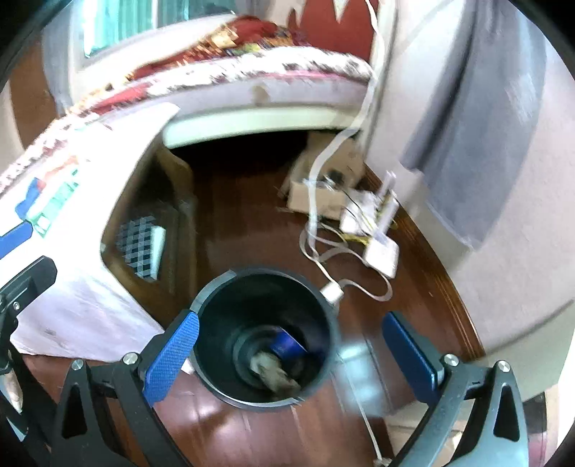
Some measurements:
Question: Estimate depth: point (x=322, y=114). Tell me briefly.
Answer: Relative to the camera, point (x=322, y=114) sits at a depth of 0.702m.

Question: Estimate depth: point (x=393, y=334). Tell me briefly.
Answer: Relative to the camera, point (x=393, y=334) sits at a depth of 0.092m.

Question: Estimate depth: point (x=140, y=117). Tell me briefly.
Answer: Relative to the camera, point (x=140, y=117) sits at a depth of 0.413m.

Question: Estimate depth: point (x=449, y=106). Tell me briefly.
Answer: Relative to the camera, point (x=449, y=106) sits at a depth of 0.306m.

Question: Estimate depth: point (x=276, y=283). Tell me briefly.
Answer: Relative to the camera, point (x=276, y=283) sits at a depth of 0.401m.

